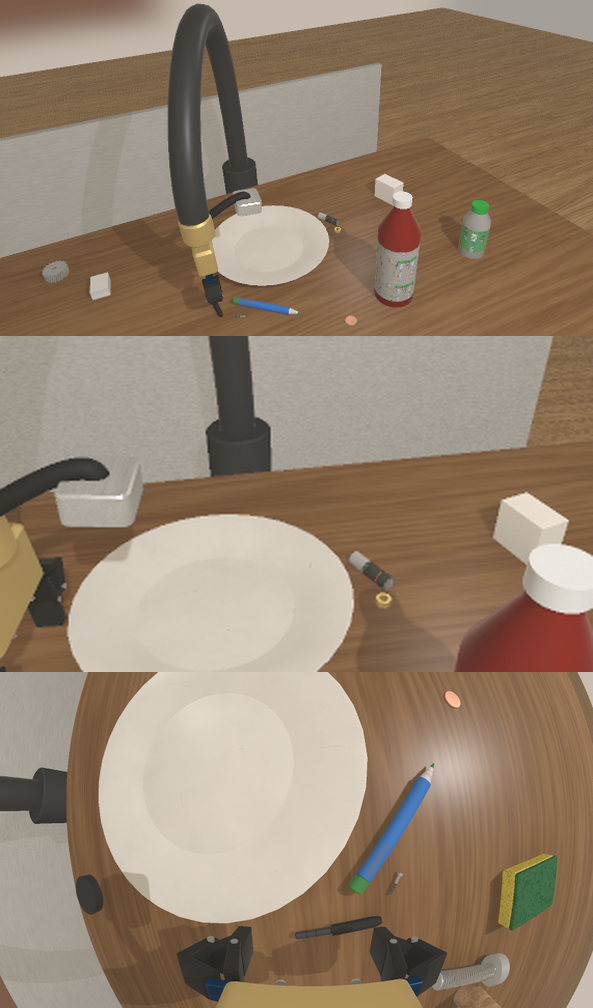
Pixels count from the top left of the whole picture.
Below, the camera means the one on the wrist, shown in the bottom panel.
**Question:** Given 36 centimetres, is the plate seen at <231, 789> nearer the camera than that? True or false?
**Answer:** true

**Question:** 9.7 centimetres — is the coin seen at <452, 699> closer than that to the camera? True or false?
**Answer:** false

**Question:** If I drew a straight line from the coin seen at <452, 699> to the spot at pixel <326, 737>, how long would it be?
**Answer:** 14.7 centimetres

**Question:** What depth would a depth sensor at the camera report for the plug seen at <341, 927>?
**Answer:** About 16.5 centimetres from the camera.

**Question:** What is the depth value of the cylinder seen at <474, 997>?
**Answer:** Depth: 14.6 centimetres.

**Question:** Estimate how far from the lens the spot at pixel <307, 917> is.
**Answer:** It's about 17.5 centimetres away.

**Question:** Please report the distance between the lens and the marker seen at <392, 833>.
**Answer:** It's about 15.5 centimetres away.

